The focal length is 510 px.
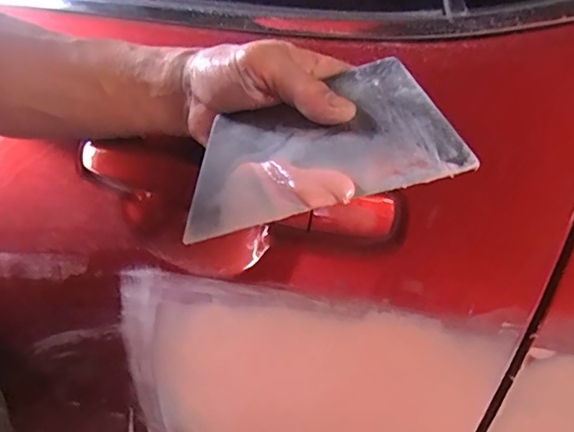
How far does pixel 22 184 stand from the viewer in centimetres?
43.1

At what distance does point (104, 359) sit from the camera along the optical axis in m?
0.447

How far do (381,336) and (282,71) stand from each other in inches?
7.16

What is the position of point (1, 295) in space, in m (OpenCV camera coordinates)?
(-0.262, 0.072, 0.475)

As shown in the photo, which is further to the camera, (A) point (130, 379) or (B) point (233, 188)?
(A) point (130, 379)

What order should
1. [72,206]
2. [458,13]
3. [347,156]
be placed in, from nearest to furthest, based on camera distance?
[347,156] → [458,13] → [72,206]

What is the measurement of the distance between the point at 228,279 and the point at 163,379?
115 millimetres

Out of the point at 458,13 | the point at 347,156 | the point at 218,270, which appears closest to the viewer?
the point at 347,156

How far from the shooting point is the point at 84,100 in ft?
1.135

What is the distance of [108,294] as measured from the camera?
417mm

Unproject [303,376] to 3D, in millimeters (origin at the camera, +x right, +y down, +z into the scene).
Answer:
(12, 114, 368)

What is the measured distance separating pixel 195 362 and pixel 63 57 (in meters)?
0.242

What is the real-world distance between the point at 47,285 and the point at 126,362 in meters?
0.096

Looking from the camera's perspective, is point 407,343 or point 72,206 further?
point 72,206

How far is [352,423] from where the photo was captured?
35.9 centimetres

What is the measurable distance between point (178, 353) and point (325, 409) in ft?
0.406

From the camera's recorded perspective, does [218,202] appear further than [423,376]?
No

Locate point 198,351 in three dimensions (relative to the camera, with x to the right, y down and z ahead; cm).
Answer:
(-6.8, 10.5, 39.8)

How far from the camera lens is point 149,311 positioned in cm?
40.5

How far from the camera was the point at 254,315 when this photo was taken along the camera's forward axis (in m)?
0.373

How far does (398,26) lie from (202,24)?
0.470 feet

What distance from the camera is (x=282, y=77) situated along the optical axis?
0.273 m

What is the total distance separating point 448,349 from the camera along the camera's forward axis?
12.70 inches
